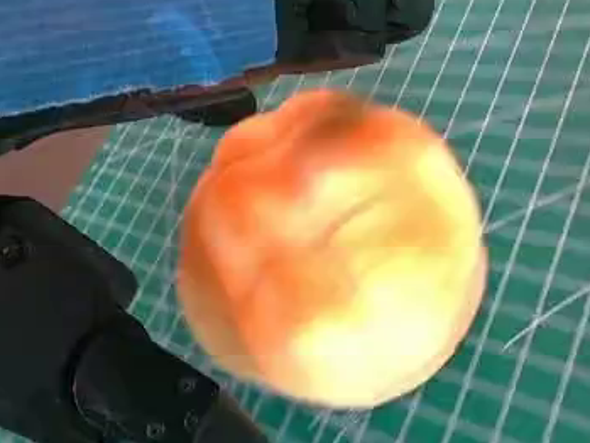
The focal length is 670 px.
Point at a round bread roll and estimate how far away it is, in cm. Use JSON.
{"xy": [330, 281], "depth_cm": 13.0}
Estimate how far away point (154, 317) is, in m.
0.204
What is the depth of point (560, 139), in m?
0.170
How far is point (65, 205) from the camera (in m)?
0.255
